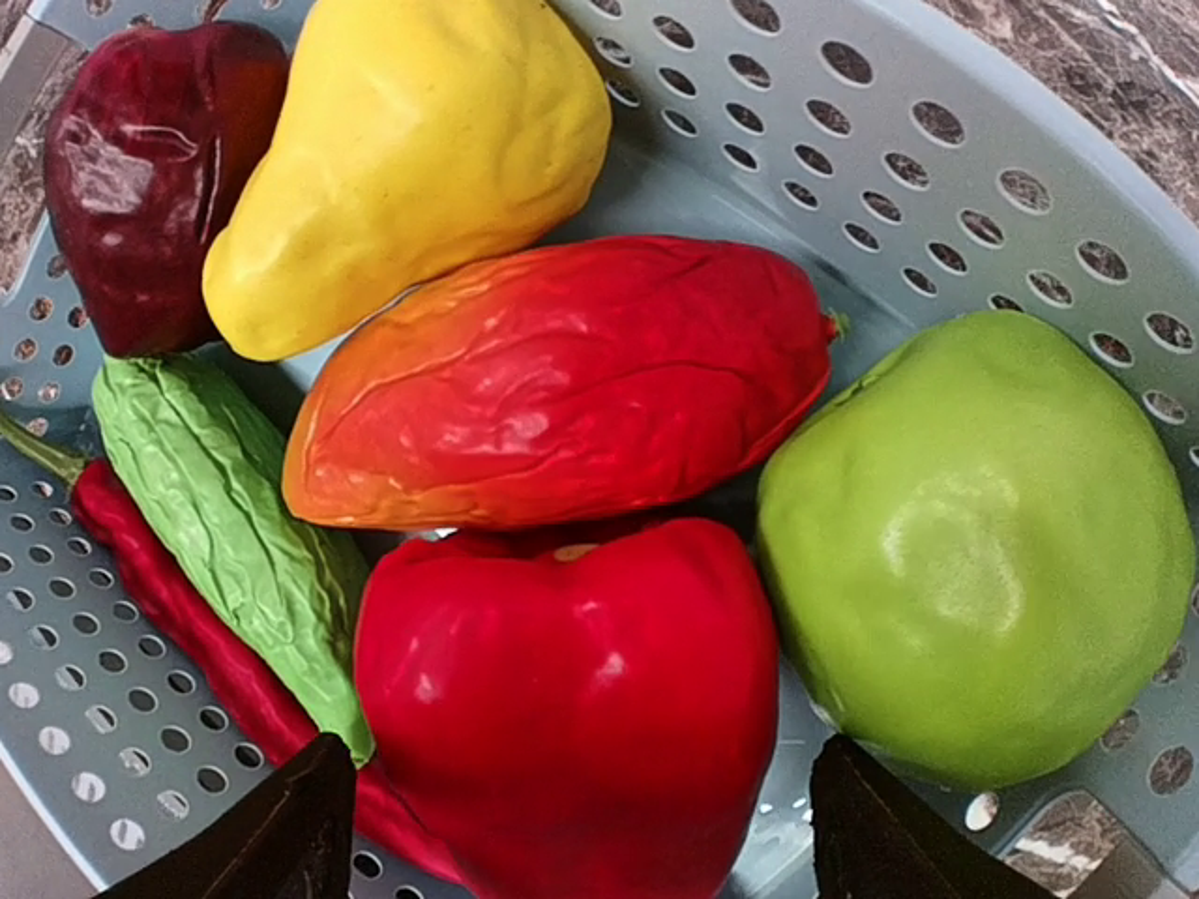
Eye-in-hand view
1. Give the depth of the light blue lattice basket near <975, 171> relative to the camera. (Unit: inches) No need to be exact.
about 3 in
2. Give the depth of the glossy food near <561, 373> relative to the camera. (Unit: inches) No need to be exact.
about 4 in
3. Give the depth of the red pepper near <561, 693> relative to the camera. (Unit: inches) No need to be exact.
about 3 in
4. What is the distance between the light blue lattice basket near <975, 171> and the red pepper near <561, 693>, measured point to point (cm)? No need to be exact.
about 9 cm
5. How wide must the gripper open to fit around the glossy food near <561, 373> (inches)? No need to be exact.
about 2 in
